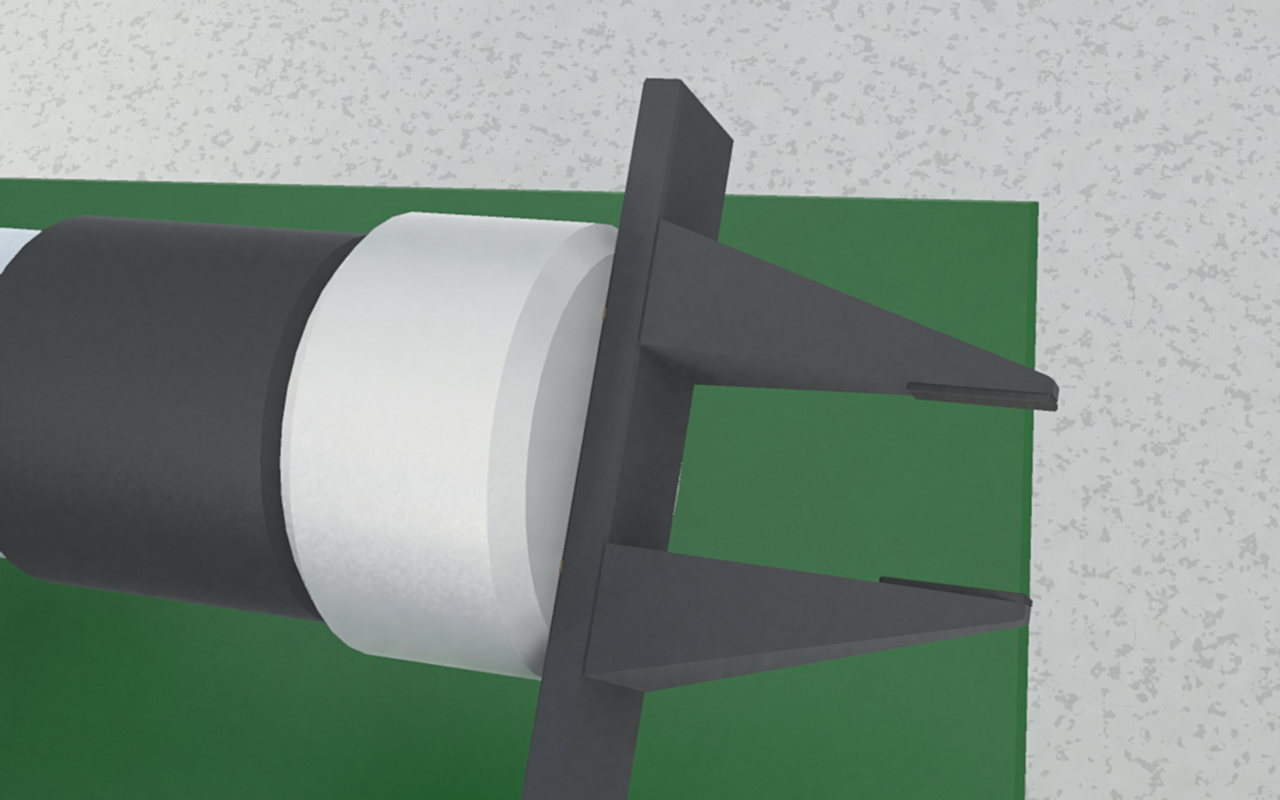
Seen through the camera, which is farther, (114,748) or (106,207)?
(106,207)

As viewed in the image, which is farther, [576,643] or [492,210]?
[492,210]

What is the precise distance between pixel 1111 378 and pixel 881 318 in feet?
3.709

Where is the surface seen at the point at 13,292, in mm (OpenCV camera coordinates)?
(-88, -15, 283)

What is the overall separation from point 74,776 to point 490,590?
16.3 cm

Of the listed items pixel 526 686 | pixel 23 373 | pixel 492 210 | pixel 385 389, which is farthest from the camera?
pixel 492 210

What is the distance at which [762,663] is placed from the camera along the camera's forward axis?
262 millimetres

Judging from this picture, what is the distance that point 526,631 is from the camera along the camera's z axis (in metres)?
0.258

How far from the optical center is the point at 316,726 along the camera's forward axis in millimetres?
380

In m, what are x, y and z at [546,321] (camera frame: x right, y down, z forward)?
(-0.012, -0.010, 0.253)

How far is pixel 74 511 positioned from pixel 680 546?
14.1 centimetres

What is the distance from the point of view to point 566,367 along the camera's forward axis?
258mm

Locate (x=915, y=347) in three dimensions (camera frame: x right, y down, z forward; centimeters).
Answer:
(3.5, -0.7, 25.8)

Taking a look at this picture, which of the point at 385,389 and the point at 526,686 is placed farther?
the point at 526,686

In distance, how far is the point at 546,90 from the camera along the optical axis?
1532mm

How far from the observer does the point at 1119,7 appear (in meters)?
1.503

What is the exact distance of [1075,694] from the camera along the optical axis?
1.250 m

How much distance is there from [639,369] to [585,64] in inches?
51.18

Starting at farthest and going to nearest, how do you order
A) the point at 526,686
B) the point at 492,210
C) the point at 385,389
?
the point at 492,210 → the point at 526,686 → the point at 385,389

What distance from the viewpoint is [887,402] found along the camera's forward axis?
0.399 meters

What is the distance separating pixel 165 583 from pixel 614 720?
6.7 centimetres

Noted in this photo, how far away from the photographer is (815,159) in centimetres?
147.0

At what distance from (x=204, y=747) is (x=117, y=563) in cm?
10.8
